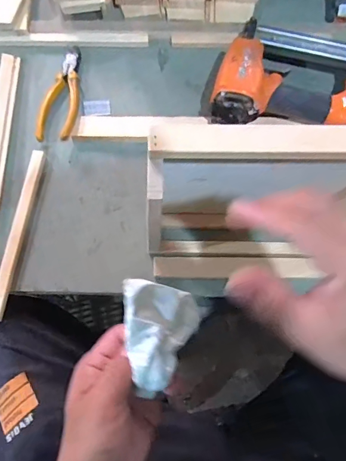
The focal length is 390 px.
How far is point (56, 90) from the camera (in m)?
0.525
